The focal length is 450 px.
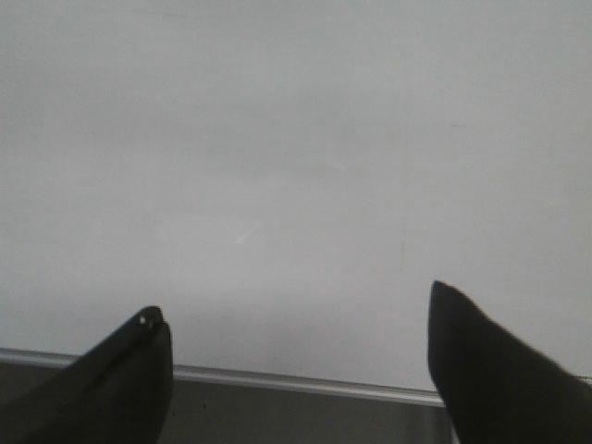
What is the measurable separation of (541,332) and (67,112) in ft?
1.289

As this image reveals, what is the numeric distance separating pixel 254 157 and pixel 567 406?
0.263m

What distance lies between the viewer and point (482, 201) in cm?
32.1

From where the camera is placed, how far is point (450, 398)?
0.104 meters

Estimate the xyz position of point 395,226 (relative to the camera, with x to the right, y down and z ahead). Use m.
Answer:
(0.075, 0.011, 0.333)

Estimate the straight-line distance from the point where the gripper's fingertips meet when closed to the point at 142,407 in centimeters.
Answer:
4.1

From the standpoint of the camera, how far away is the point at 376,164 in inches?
12.26

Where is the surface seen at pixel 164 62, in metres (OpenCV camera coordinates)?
(-0.081, -0.093, 0.286)

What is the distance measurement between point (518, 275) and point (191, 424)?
87.4cm

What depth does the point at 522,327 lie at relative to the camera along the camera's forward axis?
37.1 centimetres

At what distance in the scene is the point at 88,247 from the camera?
0.355 meters

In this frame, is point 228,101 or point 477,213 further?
point 477,213

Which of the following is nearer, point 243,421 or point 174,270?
point 174,270

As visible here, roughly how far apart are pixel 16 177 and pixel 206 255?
14.6 cm

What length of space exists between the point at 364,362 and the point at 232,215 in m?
0.176

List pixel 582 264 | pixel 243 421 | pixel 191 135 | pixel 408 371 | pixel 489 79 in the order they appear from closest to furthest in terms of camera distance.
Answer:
pixel 489 79 < pixel 191 135 < pixel 582 264 < pixel 408 371 < pixel 243 421

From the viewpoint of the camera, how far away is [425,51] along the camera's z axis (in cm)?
27.6

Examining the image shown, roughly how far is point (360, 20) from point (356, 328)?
0.236 metres

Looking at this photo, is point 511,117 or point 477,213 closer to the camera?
point 511,117

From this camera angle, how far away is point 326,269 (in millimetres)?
353

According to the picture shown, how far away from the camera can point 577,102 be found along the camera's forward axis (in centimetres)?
28.6

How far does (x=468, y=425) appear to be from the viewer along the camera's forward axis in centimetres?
9.5

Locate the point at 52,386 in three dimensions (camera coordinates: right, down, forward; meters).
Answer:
(-0.041, 0.030, 0.078)

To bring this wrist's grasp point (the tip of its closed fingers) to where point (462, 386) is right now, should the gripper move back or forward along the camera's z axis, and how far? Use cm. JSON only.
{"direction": "back", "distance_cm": 2.0}

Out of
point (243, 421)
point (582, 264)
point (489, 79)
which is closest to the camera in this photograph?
point (489, 79)

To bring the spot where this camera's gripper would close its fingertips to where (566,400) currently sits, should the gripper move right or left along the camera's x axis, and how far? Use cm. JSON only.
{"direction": "right", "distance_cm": 3.8}

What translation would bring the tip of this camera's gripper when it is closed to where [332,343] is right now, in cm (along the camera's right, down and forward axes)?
(3.0, 8.0, 27.0)
